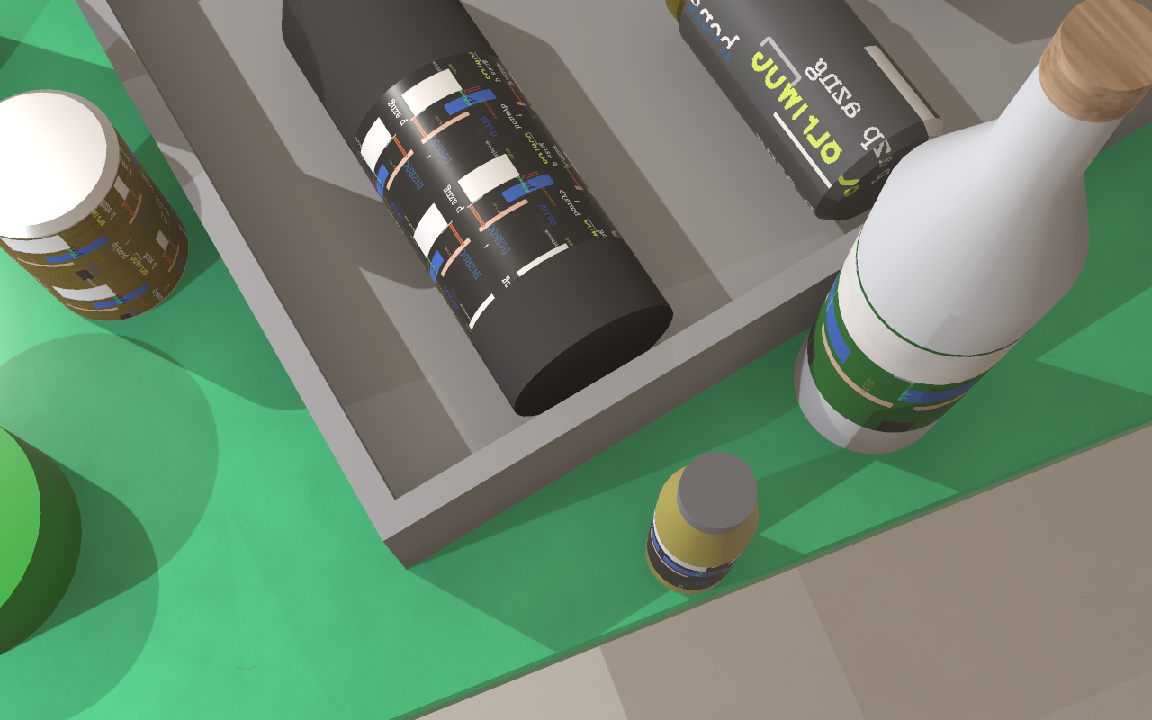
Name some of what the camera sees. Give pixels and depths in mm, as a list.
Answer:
- can (84, 209): 531 mm

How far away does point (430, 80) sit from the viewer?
571 millimetres

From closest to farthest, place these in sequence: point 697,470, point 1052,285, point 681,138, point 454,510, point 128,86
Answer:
point 1052,285, point 697,470, point 454,510, point 128,86, point 681,138

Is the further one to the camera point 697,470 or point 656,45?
point 656,45

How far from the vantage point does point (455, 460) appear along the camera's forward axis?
60.2 cm

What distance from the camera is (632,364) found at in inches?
21.33

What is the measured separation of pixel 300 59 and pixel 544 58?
0.137 metres

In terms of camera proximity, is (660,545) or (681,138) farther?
(681,138)

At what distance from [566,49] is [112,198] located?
26.3 cm

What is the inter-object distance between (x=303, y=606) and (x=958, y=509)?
1.056 m

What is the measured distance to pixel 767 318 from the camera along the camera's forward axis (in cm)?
55.9

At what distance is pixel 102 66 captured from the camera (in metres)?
0.679

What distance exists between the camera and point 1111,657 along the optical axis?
55.16 inches

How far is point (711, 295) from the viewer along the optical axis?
2.066ft

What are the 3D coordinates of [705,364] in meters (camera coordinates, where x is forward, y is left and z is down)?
(0.568, -0.060, 0.002)

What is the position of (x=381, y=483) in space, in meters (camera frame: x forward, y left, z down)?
(0.524, 0.084, 0.053)

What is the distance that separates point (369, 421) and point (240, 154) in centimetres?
16.9

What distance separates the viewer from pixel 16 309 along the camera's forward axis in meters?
0.632
